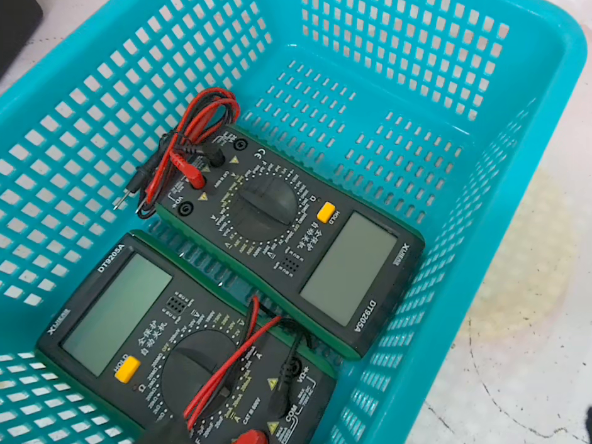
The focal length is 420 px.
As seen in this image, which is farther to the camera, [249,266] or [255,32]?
[255,32]

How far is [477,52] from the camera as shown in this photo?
26.8cm

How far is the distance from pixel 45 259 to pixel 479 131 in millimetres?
308

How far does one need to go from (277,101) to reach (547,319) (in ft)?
0.855

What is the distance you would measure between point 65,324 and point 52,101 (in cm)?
12.3

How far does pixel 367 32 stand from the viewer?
319 millimetres

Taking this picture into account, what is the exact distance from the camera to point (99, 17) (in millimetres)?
276

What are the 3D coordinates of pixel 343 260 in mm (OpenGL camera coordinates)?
(32, -22, -271)

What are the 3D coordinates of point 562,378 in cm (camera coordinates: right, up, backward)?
(17.0, -9.3, -24.5)

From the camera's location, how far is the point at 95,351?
28.1cm

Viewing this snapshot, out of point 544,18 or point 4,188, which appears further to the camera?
point 4,188

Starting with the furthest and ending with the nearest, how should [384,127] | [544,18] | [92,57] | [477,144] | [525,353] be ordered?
[384,127], [477,144], [92,57], [525,353], [544,18]

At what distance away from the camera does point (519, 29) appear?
23.7 centimetres

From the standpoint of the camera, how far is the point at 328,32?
1.135 ft

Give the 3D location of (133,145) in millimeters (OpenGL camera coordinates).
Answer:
(-108, 51, -318)

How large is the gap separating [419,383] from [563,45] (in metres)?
0.193

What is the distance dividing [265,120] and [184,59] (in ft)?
0.239

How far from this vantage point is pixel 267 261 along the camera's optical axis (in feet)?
0.912

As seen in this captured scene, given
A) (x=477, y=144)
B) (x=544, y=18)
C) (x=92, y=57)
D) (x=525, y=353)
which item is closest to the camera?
(x=544, y=18)

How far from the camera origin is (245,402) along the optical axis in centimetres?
24.4

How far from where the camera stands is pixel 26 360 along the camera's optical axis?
0.293 m

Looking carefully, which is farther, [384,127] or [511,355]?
[384,127]

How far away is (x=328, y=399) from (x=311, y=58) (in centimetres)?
26.0
